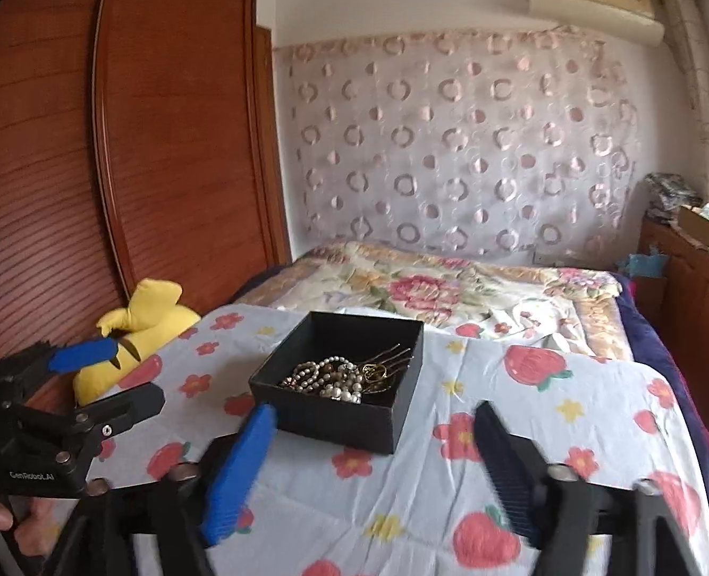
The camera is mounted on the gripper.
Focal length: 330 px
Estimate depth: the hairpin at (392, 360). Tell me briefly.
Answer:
Roughly 0.9 ft from the viewpoint.
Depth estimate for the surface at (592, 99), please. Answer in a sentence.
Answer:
The surface at (592, 99) sits about 4.3 ft away.
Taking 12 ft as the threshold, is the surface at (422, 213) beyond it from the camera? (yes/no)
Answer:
no
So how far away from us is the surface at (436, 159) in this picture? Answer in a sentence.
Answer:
It's roughly 6.2 ft from the lens.
